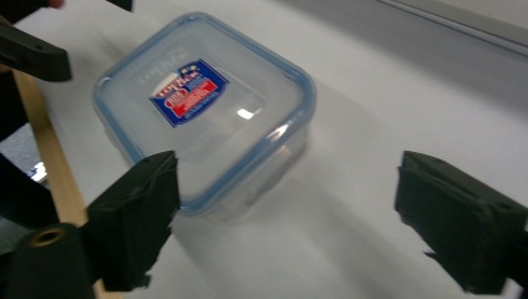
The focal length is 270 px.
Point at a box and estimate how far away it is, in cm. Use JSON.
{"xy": [206, 112], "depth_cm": 13.6}
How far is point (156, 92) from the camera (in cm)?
15.1
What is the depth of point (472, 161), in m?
0.141
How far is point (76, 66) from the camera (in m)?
0.274
